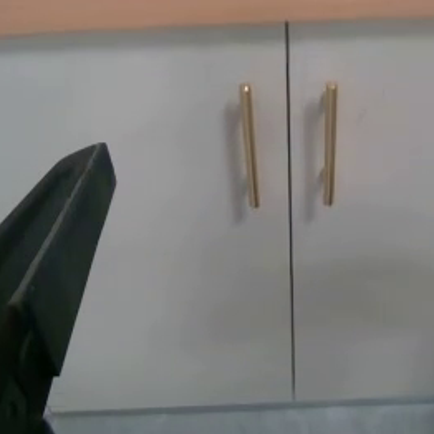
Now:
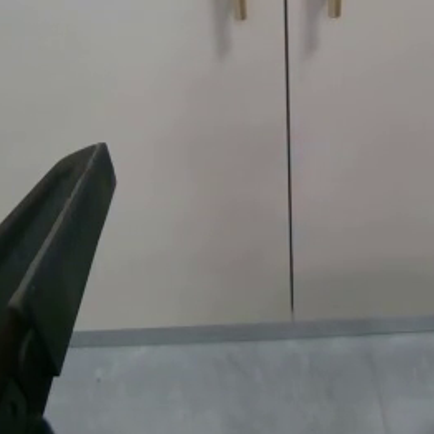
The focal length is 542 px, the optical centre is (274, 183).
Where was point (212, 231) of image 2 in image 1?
[226, 337]
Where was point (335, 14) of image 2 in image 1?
[329, 202]
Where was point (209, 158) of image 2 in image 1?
[225, 288]
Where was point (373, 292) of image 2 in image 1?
[361, 378]
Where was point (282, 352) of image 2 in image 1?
[283, 420]
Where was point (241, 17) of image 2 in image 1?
[254, 204]
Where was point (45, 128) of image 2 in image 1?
[92, 269]
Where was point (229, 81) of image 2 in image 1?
[243, 238]
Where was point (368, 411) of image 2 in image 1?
out of view
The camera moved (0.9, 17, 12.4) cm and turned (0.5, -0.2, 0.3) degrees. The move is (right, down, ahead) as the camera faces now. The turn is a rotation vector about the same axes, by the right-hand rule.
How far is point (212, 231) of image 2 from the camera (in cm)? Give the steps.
In image 1: (226, 337)
Lens distortion: small
Without the rotation = (226, 337) rotated by (-0.5, 0.2, -0.3) degrees = (229, 342)
Parallax in y = 342 - 231 = 111 px
Pixels from centre = 342 - 183 = 159 px
Depth = (focal length * move down - pixels from centre * move ahead) / parallax = (542 * 17 - 159 * 12.4) / 111 = (9214 - 1971.6) / 111 = 7242.4 / 111 = 65.2 cm
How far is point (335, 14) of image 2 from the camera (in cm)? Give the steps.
In image 1: (329, 202)
Lens distortion: small
Without the rotation = (329, 202) rotated by (-0.5, 0.2, -0.3) degrees = (331, 206)
Parallax in y = 206 - 14 = 192 px
Pixels from centre = 206 - 183 = 23 px
Depth = (focal length * move down - pixels from centre * move ahead) / parallax = (542 * 17 - 23 * 12.4) / 192 = (9214 - 285.2) / 192 = 8928.8 / 192 = 46.5 cm
